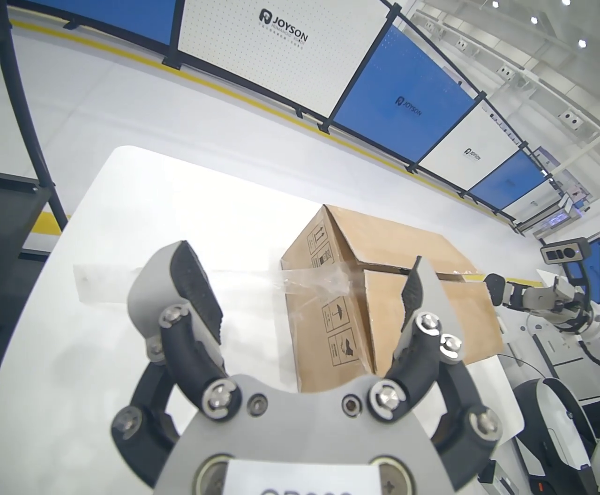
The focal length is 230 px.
Query: Can you estimate how far the surface at (297, 192) is from the surface at (482, 56)?
A) 5.16 m B) 2.43 m
Result: A) 5.16 m
Query: I'd like the distance from the camera to the surface at (141, 86).
A) 2.55 m B) 4.56 m C) 8.15 m D) 1.43 m
Result: D) 1.43 m
Query: What's the camera's distance to the surface at (482, 56)?
A) 3.80 m B) 5.68 m C) 2.54 m D) 1.70 m
Result: A) 3.80 m
